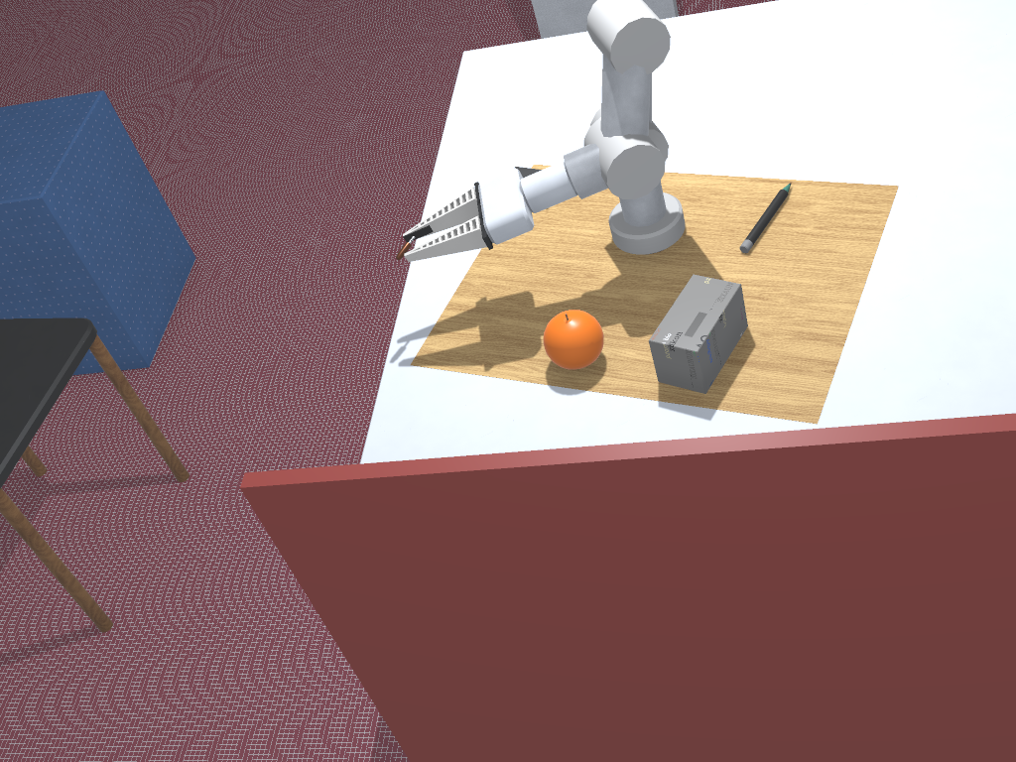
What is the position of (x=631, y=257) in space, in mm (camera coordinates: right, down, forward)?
(169, -169, 1742)

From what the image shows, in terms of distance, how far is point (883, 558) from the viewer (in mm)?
1265

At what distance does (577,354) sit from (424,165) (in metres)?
1.91

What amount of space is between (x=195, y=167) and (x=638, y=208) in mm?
2259

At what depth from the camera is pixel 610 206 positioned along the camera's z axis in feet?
6.01

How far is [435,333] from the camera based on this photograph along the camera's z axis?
1.73 metres

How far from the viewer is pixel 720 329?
1524mm

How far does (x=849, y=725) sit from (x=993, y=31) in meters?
1.06

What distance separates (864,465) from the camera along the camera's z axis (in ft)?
3.83

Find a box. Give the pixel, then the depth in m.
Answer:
[698,333], 1.502 m

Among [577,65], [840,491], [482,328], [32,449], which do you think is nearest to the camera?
[840,491]

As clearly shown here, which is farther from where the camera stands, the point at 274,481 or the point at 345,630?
the point at 345,630

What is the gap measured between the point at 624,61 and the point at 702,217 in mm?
307

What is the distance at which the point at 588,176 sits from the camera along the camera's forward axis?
5.195 ft

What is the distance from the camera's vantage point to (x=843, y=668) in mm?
1419

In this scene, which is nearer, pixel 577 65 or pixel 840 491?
pixel 840 491

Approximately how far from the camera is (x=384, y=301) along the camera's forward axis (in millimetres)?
3016

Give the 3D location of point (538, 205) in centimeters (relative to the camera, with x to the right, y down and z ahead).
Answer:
(3.8, -22.2, 161.1)
